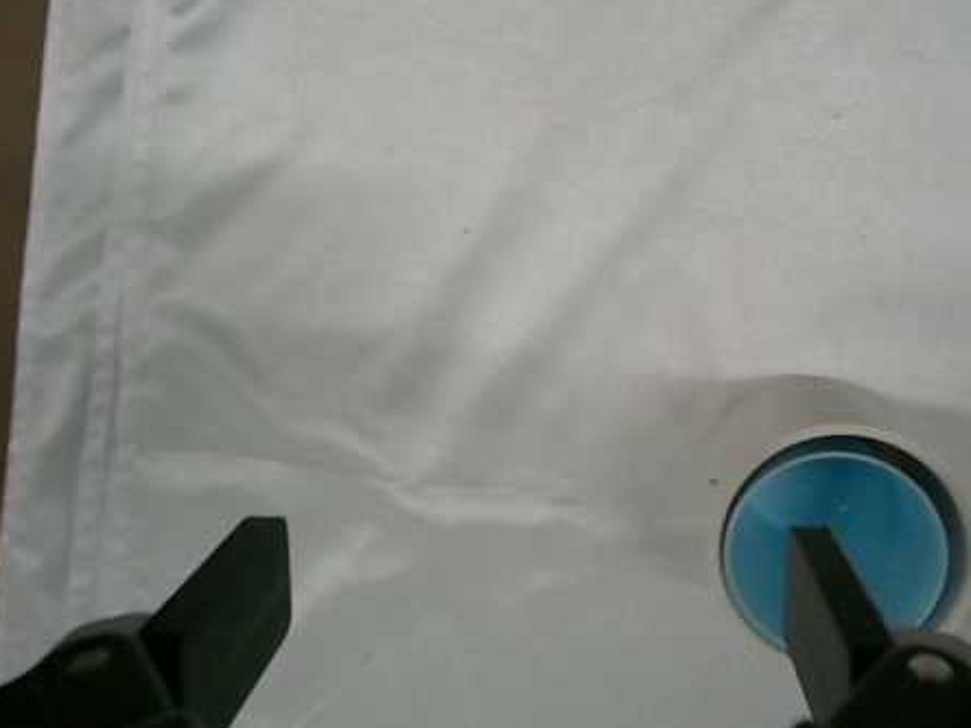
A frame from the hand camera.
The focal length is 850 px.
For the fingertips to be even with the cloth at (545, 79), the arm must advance 8.7 inches.
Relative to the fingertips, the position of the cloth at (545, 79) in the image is higher.
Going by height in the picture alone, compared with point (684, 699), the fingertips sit higher.
